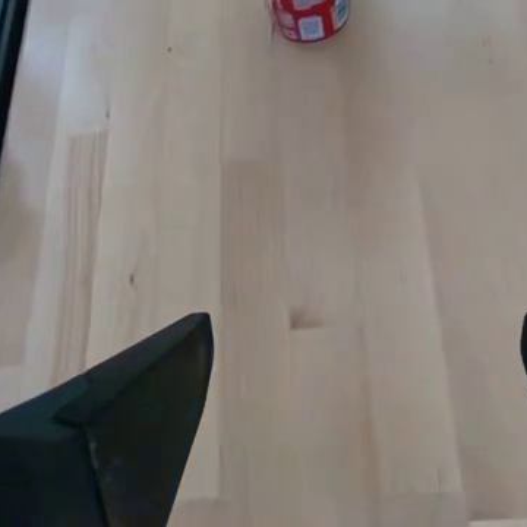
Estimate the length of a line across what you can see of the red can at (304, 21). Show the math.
Actual size ≈ 5.6 cm
Endpoints: (274, 21), (346, 21)
Size in the image = 346 − 274 = 72 px
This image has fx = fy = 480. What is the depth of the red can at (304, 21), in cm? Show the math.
Distance from the camera = focal length × actual size ÷ size in the image = 480 × 5.6 ÷ 72 = 37.3 cm
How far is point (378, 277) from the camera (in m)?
0.311
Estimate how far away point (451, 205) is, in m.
0.320
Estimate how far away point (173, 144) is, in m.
0.365
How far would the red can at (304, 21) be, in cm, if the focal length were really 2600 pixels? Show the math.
Distance from the camera = focal length × actual size ÷ size in the image = 2600 × 5.6 ÷ 72 = 202.2 cm
